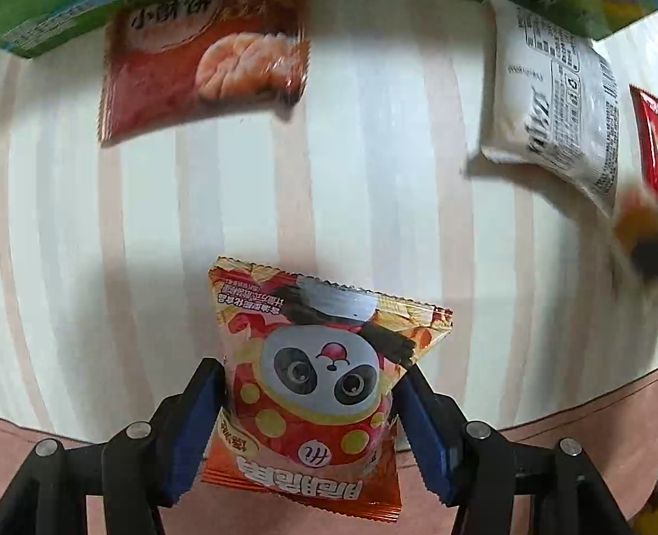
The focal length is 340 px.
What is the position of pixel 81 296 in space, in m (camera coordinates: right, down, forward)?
(-0.130, 0.015, 0.143)

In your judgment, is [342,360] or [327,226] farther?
[327,226]

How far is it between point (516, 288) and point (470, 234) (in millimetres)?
39

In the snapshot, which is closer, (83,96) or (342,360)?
(342,360)

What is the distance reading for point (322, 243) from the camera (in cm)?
14.2

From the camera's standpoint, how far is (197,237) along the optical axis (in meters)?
0.14

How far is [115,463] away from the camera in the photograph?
0.170 feet

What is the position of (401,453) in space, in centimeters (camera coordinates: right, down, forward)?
(3.9, 9.6, 15.5)

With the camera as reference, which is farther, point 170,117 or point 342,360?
point 170,117

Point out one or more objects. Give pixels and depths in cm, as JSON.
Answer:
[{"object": "panda snack bag", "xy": [321, 386], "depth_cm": 8.5}, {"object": "striped counter", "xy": [359, 188], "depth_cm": 13.9}]

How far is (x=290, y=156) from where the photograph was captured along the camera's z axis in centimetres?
13.5

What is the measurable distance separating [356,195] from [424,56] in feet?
0.25

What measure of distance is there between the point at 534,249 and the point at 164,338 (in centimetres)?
18.8

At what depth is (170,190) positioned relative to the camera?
0.444ft

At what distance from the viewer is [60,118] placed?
0.411 feet

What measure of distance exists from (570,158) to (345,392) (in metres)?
0.13

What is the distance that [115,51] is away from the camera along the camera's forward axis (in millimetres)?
115

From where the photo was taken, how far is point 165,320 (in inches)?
5.73
